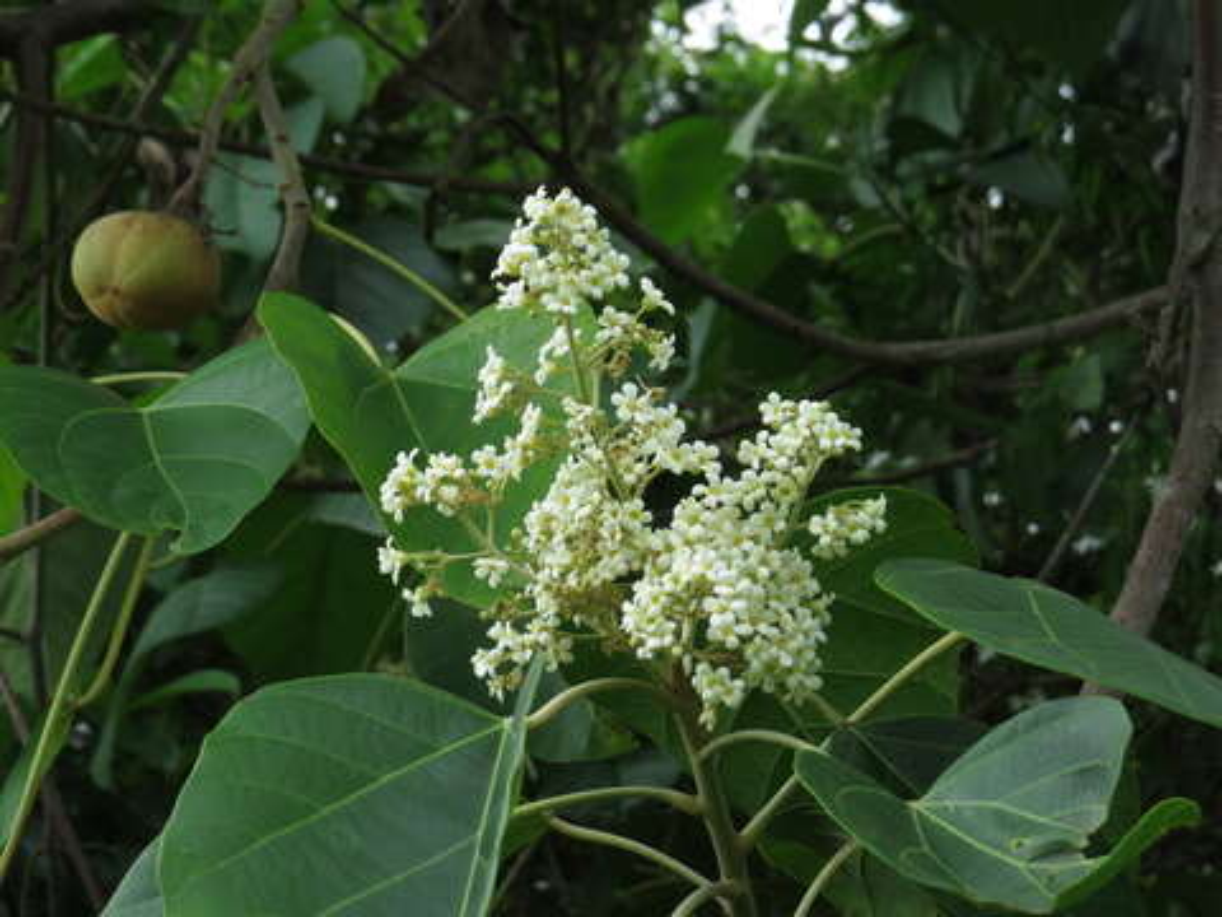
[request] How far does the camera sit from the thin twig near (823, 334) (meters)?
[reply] 1.21 metres.
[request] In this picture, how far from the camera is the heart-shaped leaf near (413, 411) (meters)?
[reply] 0.88 metres.
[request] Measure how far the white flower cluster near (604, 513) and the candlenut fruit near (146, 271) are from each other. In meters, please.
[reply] 0.28 metres.
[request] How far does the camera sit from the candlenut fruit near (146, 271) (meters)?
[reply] 0.96 metres.
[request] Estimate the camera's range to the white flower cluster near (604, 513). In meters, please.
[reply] 0.75 metres.
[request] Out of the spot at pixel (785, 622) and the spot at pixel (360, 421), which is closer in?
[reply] The spot at pixel (785, 622).
